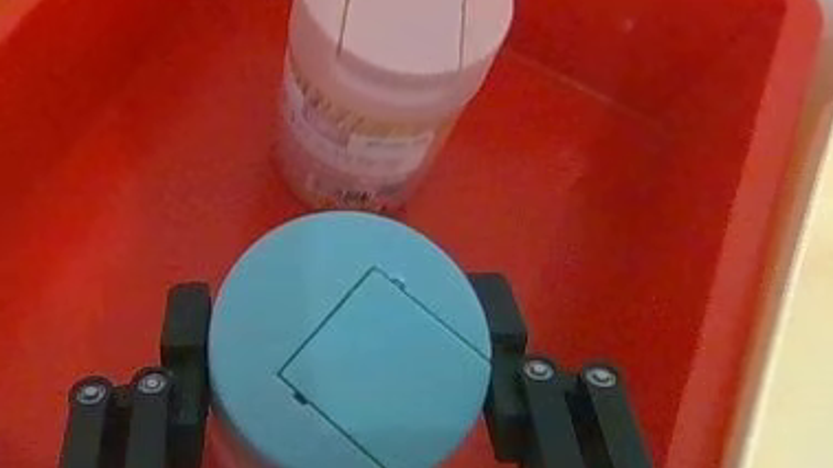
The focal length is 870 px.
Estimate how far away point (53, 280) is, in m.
0.234
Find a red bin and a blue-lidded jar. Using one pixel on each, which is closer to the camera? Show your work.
Red bin: pixel (631, 31), depth: about 25.9 cm
Blue-lidded jar: pixel (359, 390), depth: about 13.8 cm
Comparison: 13.8 < 25.9
Answer: blue-lidded jar
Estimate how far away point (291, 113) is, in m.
0.224
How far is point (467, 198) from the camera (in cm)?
26.0
